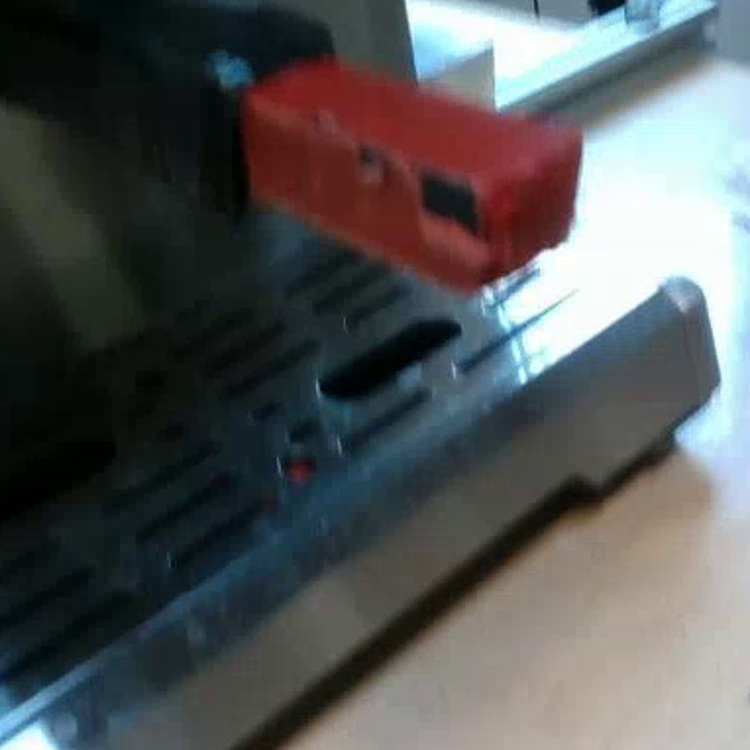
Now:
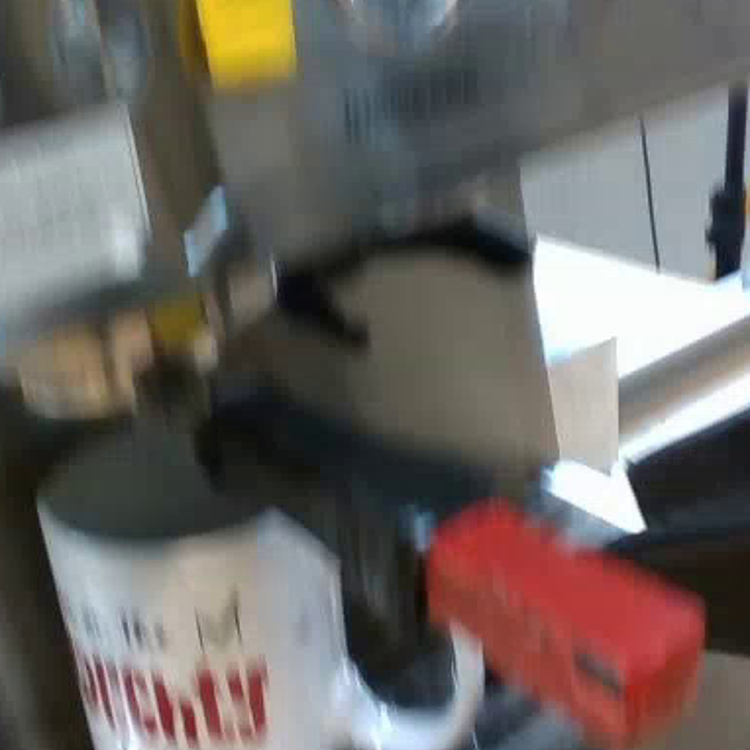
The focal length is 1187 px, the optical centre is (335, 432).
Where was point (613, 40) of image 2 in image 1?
out of view
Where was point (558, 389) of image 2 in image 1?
hidden
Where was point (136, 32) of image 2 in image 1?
out of view
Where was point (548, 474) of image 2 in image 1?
hidden
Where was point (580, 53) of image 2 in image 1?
out of view
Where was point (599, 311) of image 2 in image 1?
hidden
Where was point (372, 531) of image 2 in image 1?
[177, 91]
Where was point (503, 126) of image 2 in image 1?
out of view
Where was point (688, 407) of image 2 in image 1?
hidden
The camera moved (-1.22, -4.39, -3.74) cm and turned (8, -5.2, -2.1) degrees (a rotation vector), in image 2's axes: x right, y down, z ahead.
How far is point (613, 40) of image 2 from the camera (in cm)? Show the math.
In image 1: out of view, so can't triangulate
Estimated depth ≈ 29.8 cm
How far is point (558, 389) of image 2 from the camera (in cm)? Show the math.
In image 1: hidden, so can't triangulate
Estimated depth ≈ 54.7 cm
